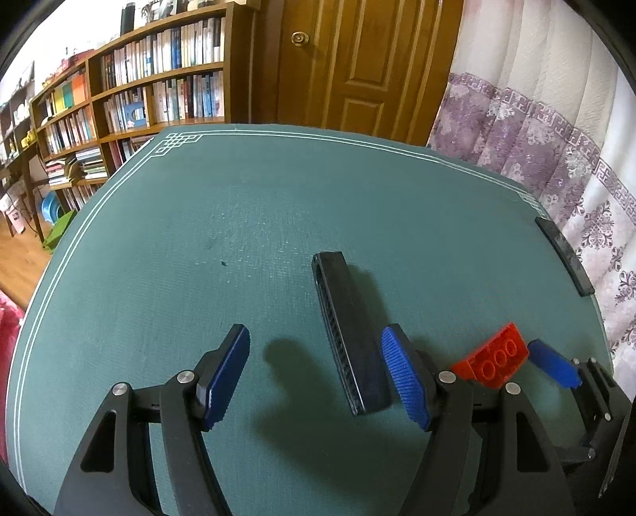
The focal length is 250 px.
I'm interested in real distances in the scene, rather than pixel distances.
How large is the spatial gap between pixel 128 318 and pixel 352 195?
231 millimetres

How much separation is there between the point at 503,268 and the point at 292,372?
23.4 centimetres

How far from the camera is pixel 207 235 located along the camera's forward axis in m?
0.188

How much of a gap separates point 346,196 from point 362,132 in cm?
98.0

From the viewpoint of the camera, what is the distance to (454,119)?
1.986 ft

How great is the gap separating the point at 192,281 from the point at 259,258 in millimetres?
53

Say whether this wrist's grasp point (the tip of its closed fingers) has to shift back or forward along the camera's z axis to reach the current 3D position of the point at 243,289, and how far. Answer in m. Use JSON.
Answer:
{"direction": "forward", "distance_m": 0.030}

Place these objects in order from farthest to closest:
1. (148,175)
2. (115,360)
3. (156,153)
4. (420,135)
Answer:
(420,135) > (156,153) > (148,175) > (115,360)

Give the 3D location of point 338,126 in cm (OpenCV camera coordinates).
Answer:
(11.3, -64.8, 100.6)

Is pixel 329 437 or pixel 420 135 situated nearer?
pixel 329 437

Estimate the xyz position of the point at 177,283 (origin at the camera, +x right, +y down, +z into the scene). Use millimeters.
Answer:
(-99, 13, 157)

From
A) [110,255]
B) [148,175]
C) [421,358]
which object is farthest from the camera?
[148,175]

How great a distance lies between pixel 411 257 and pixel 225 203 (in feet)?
0.576

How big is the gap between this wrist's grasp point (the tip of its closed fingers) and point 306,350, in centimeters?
1.8

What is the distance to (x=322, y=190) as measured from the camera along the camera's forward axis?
24.2cm

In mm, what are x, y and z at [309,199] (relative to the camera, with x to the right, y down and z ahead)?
(-4, -63, 229)

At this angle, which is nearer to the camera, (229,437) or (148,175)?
(229,437)

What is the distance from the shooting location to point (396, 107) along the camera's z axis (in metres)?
0.903

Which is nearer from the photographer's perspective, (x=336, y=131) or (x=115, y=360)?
(x=115, y=360)

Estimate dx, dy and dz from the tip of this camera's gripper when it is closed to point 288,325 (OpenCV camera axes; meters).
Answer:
(-0.016, 0.003, 0.017)

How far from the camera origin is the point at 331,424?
0.112 m

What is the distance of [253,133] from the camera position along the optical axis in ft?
1.060

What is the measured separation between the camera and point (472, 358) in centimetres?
12.1

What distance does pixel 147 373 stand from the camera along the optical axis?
0.114m

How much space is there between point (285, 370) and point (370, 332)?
0.052 m

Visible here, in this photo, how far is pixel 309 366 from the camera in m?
0.133

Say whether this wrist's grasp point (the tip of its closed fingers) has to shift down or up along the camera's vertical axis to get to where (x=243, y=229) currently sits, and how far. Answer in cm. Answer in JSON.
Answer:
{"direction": "up", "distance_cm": 6.5}
